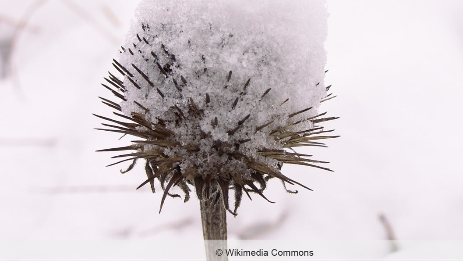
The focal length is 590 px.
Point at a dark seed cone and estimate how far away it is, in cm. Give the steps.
Position in the image: (200, 126)
Opposite edges: (101, 98), (330, 170)
Span in the image = √((330 - 101)² + (170 - 98)²) = 240 px
Actual span ≈ 3.7 cm
Depth = focal length × actual span / span in the image = 590 × 3.7 / 240 = 9.1 cm
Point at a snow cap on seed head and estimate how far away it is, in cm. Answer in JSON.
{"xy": [224, 66], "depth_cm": 8.8}
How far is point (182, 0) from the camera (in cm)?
9.2
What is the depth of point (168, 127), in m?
0.09
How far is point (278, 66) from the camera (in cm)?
9.1
